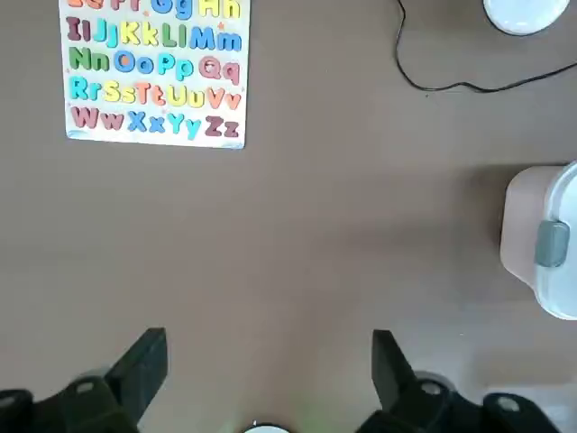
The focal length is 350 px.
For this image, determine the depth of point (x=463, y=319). 67.1cm or so.
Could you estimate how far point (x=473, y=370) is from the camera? Around 69.5cm.
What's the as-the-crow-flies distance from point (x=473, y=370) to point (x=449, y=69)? Just about 57.2cm.
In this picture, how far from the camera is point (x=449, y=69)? Depth: 57.6cm.
